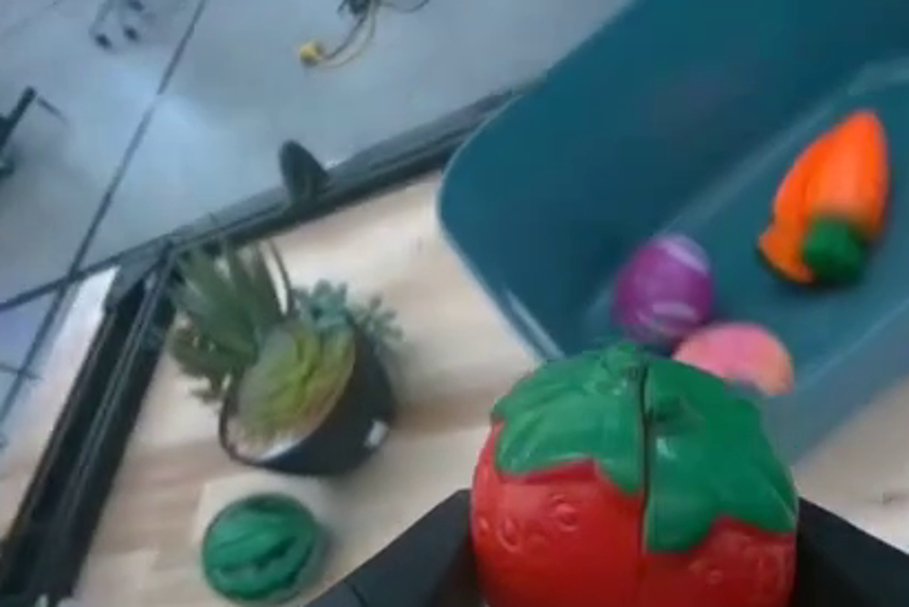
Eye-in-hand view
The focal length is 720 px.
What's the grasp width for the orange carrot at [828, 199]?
0.050 m

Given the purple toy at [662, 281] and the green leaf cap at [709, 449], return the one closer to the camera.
the green leaf cap

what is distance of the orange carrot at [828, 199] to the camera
0.326 m

